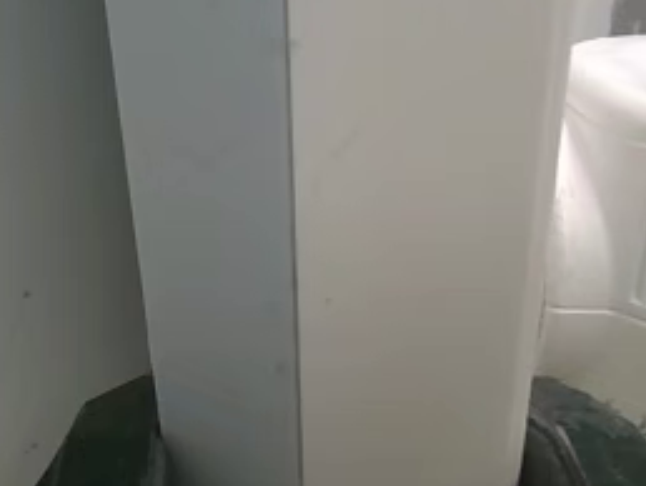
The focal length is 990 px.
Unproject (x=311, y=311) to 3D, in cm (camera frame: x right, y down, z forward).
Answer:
(-0.1, 0.5, 6.5)

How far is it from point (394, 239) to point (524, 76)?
1.3 cm

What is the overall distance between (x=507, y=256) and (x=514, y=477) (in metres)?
0.018

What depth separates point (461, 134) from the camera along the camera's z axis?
6.5 centimetres

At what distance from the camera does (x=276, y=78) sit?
6.1cm

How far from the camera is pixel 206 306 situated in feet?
0.226

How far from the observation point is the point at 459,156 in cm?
6.5

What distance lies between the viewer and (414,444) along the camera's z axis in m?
0.071

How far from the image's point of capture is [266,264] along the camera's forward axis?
6.5cm

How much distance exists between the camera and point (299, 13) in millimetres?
60

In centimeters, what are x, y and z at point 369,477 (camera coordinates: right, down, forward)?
(0.3, 1.7, 7.1)

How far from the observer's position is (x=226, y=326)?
6.9cm

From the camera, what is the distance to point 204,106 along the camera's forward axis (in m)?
0.064

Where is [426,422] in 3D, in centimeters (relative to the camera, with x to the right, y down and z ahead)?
(0.7, 1.3, 7.0)

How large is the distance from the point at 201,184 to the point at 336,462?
22 mm
